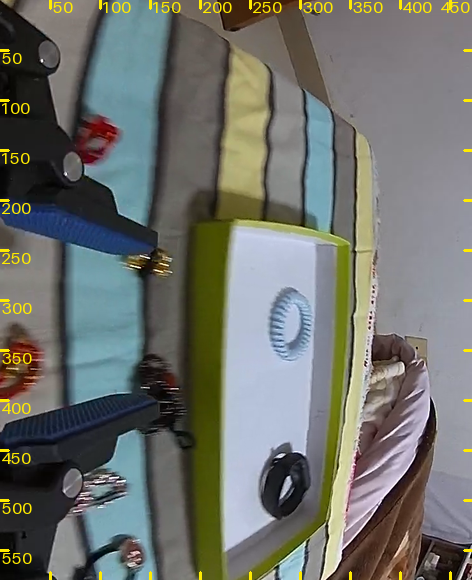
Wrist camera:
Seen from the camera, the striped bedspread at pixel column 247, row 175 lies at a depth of 272 mm.
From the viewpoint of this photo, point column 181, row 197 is 230 mm away.
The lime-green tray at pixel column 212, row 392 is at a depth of 225 mm.
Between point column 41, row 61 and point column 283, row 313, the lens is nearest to point column 41, row 61.
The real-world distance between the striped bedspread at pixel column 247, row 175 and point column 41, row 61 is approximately 214 mm.
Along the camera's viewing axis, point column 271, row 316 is 298 mm out.
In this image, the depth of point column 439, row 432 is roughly 1501 mm.
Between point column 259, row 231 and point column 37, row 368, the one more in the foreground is point column 37, row 368.
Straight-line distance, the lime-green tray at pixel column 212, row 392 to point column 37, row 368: 102 mm.
